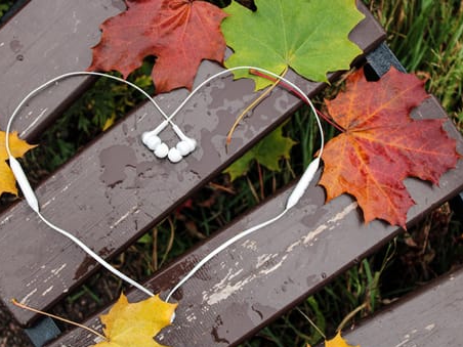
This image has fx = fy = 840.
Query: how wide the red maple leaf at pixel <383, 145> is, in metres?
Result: Roughly 0.122 m
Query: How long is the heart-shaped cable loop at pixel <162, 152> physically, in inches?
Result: Roughly 10.0 in
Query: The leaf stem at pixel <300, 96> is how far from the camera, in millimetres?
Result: Roughly 709 mm
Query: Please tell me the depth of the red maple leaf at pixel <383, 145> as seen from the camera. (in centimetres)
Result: Roughly 69.6 cm
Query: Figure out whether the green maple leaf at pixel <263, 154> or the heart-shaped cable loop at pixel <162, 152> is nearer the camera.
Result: The heart-shaped cable loop
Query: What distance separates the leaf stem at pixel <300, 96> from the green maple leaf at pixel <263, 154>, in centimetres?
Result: Roughly 13.1 cm
